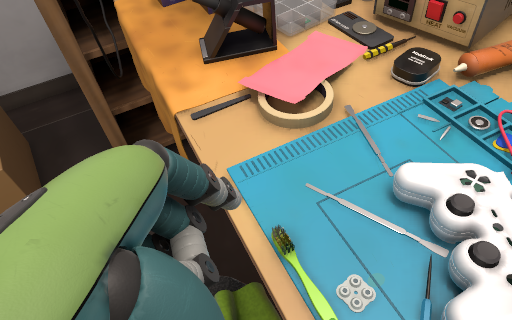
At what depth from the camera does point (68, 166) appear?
1498mm

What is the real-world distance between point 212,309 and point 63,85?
6.516ft

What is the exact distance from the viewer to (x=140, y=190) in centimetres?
11.2

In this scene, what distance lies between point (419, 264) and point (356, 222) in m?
0.063

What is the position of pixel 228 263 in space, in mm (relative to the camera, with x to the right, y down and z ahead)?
(-85, 318, 1157)

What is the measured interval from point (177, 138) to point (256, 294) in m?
0.277

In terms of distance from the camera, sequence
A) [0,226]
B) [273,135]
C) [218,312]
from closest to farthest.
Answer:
[0,226], [218,312], [273,135]

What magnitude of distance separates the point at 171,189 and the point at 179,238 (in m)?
0.030

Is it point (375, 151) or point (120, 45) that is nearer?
point (375, 151)

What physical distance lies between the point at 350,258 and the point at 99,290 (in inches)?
10.99

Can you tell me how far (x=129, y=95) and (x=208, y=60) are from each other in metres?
0.866

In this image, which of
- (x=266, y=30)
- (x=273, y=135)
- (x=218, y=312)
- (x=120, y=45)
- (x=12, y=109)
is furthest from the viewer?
(x=12, y=109)

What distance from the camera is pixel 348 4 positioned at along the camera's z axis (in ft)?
2.099

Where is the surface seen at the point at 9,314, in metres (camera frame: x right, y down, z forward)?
(-0.044, 0.028, 0.067)

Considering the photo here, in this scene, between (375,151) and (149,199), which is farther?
(375,151)

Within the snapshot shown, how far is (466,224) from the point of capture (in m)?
0.305

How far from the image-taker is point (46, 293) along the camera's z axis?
0.240ft

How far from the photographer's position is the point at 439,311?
0.963 feet

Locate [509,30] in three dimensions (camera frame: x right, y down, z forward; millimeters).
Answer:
(369, -188, 547)

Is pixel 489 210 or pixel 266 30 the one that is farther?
pixel 266 30

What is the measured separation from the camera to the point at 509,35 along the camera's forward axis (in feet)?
1.766

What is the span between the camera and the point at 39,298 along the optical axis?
2.83 inches

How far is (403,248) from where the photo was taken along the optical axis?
0.331m
